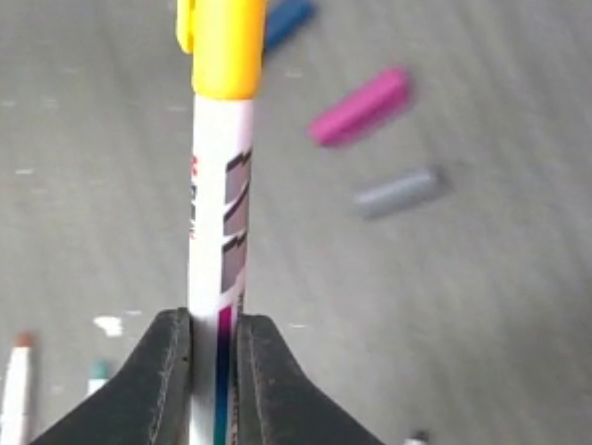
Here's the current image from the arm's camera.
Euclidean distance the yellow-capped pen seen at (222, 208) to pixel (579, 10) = 22.2 centimeters.
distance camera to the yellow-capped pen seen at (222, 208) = 13.1 centimeters.
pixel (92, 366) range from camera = 33.1 centimeters.
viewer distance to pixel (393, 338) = 30.3 centimeters.
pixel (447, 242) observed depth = 30.3 centimeters.
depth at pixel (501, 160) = 30.3 centimeters.
